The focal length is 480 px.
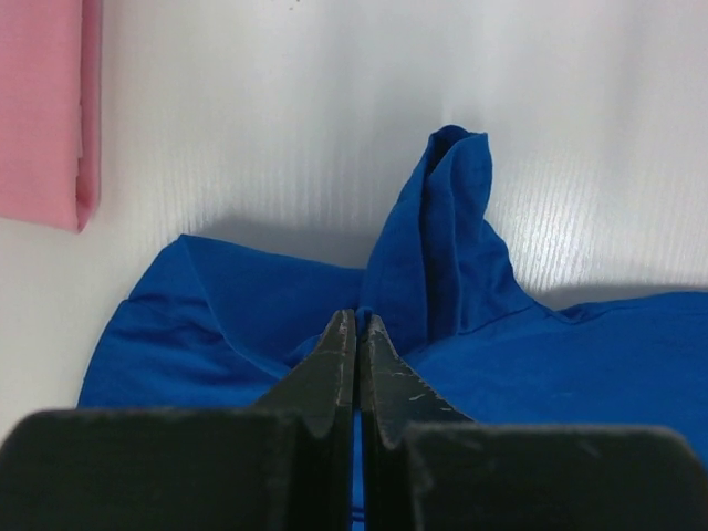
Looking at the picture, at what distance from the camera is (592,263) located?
238 millimetres

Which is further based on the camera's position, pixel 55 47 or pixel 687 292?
pixel 687 292

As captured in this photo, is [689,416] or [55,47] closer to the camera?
[55,47]

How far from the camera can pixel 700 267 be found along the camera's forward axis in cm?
23.7

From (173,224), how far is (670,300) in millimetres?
254

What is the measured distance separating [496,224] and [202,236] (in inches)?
5.76

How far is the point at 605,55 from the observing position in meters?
0.214

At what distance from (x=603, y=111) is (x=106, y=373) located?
27.9 centimetres

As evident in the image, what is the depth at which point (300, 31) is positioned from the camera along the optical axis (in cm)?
21.6

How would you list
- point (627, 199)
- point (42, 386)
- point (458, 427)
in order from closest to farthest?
point (458, 427), point (627, 199), point (42, 386)

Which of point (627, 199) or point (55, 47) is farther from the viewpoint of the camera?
point (627, 199)

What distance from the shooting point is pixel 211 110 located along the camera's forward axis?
226mm

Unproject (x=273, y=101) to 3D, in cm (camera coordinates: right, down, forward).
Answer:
(-3.8, -7.7, 22.4)

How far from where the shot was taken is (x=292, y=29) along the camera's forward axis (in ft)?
0.709

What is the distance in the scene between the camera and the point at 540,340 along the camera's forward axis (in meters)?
0.239

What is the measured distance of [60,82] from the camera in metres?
0.204

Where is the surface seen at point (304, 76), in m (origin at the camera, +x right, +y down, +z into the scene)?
(-0.023, -0.087, 0.221)

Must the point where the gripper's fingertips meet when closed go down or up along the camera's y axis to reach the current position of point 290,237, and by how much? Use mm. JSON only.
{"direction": "up", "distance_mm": 33}

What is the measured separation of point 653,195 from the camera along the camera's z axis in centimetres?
22.9

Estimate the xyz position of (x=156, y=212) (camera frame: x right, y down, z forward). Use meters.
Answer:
(-0.099, -0.026, 0.239)

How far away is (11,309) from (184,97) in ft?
0.488

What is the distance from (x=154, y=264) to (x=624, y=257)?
0.235 meters

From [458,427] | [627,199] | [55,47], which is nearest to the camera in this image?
[458,427]

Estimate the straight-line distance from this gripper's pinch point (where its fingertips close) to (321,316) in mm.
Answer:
85

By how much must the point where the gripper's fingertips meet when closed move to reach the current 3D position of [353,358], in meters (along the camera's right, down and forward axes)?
(-0.001, 0.002, -0.042)

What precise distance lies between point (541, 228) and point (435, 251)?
0.061 m

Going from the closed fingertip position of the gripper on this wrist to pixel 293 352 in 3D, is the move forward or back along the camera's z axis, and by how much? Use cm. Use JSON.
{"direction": "forward", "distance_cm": 8.1}
